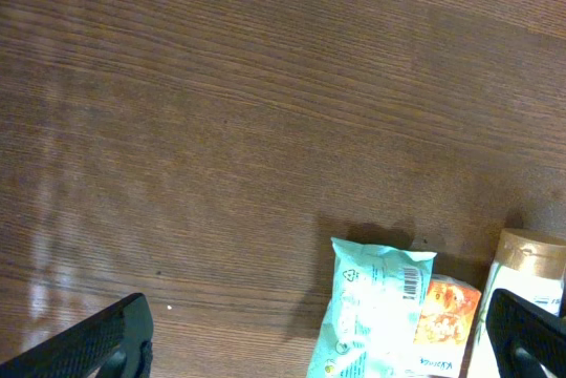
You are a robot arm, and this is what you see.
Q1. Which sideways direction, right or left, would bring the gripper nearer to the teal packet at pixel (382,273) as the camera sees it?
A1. right

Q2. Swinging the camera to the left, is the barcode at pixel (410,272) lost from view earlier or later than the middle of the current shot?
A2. earlier

